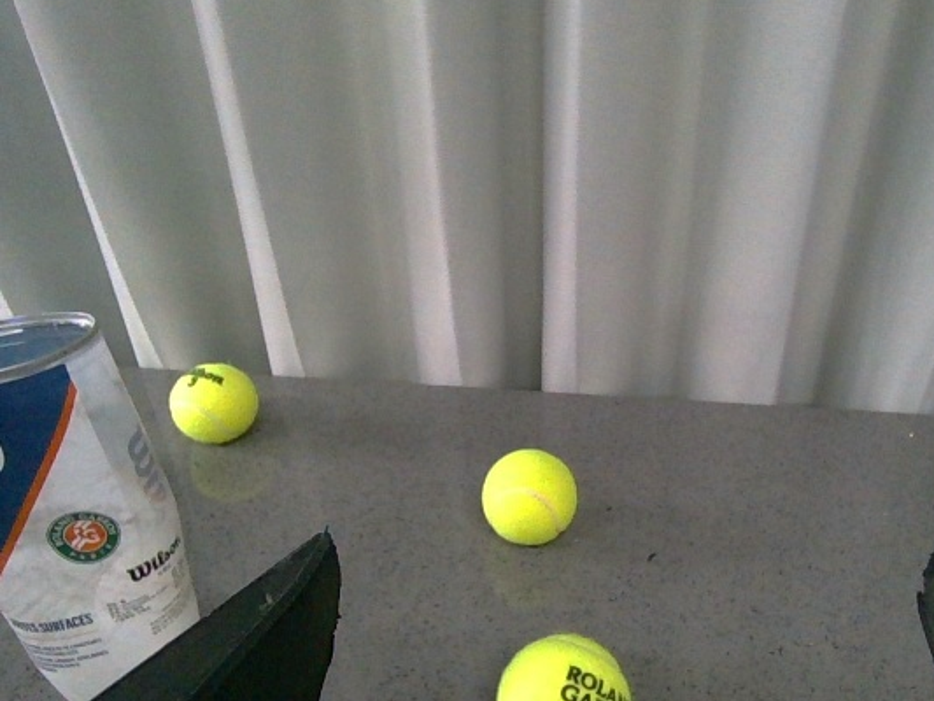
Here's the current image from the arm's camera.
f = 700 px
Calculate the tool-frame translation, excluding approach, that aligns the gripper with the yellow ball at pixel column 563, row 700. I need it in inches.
Left: 0.3 in and down: 8.5 in.
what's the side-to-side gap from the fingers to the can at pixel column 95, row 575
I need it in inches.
Left: 8.3 in.
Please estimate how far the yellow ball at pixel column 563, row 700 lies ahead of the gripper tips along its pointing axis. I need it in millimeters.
137 mm.
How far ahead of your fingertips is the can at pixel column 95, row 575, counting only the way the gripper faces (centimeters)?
14.6 cm.
